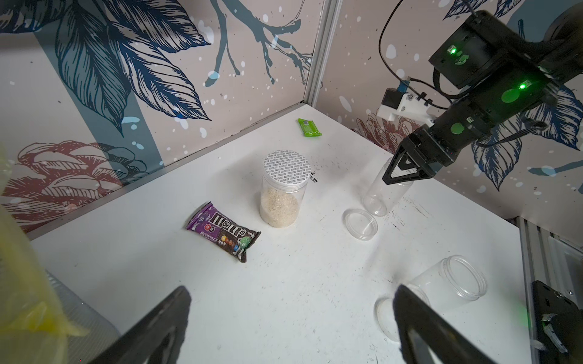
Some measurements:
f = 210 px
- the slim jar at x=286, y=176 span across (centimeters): 8
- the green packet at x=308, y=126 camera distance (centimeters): 65
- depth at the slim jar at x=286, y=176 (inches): 13
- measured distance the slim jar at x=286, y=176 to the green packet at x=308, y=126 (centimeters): 36
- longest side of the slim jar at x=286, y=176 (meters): 0.14
